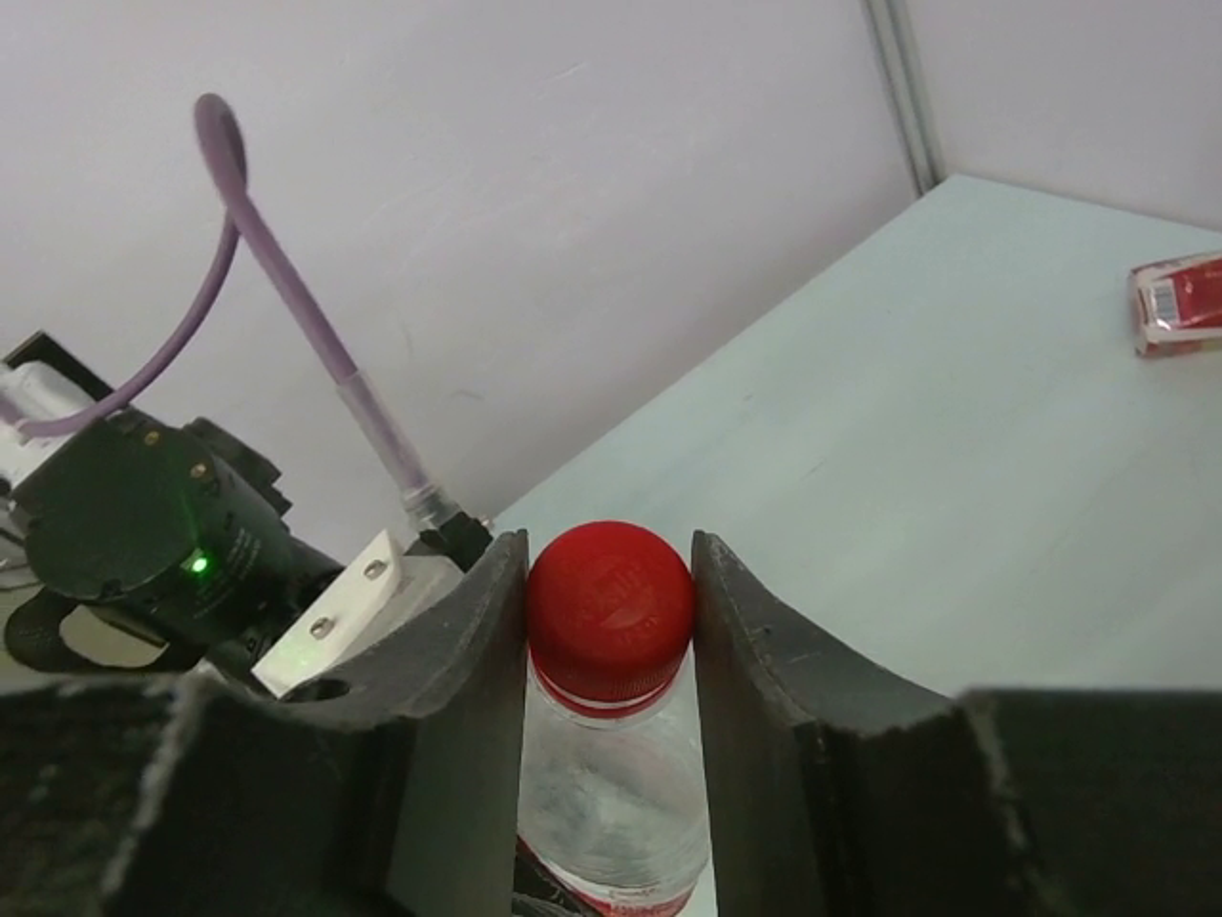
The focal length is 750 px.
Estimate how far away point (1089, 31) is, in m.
0.616
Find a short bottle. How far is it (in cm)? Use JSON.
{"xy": [613, 812], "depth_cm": 19.2}
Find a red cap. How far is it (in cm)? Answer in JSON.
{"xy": [608, 587], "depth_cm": 12.9}
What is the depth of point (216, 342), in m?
0.726
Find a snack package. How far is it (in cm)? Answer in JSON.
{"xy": [1177, 295], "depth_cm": 52.8}
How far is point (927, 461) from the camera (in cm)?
62.1
